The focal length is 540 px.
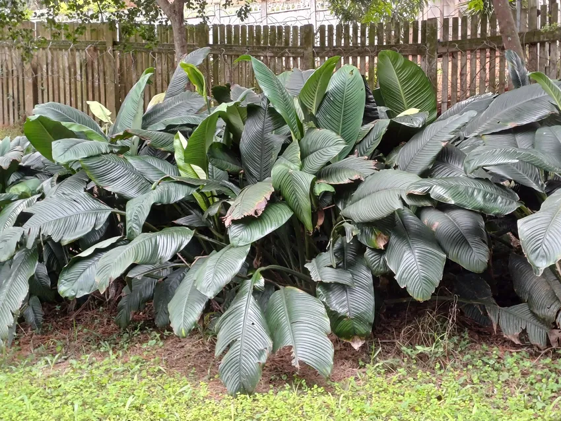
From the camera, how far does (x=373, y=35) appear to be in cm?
801

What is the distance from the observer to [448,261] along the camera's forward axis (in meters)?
3.42

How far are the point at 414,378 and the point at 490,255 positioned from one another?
33.6 inches

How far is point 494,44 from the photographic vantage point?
7.10 m

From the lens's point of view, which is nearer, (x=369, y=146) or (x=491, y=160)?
(x=491, y=160)

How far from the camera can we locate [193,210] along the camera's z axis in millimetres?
3547

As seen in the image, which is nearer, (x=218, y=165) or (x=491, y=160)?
(x=491, y=160)

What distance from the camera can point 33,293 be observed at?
12.0 feet

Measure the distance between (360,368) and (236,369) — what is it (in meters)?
0.71

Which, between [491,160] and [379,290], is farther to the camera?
[379,290]

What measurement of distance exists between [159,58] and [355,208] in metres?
6.50

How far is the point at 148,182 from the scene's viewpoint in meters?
3.42

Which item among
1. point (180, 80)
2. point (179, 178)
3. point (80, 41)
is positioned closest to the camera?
point (179, 178)

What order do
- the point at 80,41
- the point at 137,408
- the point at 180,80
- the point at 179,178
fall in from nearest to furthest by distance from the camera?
the point at 137,408 < the point at 179,178 < the point at 180,80 < the point at 80,41

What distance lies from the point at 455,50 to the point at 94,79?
546cm

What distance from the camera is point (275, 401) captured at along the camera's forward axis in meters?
2.46

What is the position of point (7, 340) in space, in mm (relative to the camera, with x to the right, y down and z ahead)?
(-1619, 769, 3225)

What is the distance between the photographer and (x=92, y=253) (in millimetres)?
3156

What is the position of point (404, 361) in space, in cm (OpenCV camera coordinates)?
(66, 81, 290)

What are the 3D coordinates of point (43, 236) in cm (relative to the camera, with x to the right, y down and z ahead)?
(-154, 17, 355)

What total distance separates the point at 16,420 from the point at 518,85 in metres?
3.42

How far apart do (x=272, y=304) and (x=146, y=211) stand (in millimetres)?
855

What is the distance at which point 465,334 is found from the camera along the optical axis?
3.06 m
